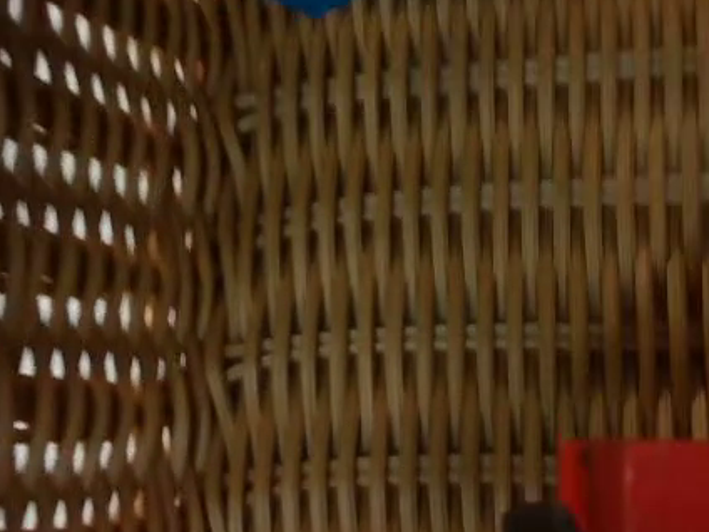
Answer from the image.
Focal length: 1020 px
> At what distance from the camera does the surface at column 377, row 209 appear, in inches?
About 7.3 in.
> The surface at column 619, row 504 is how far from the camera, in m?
About 0.092 m.
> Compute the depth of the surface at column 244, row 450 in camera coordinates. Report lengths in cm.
About 18.5 cm.
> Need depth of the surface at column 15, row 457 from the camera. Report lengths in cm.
About 15.4 cm.
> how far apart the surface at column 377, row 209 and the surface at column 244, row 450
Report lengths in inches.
About 2.0 in.
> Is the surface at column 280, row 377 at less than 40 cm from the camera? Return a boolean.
True
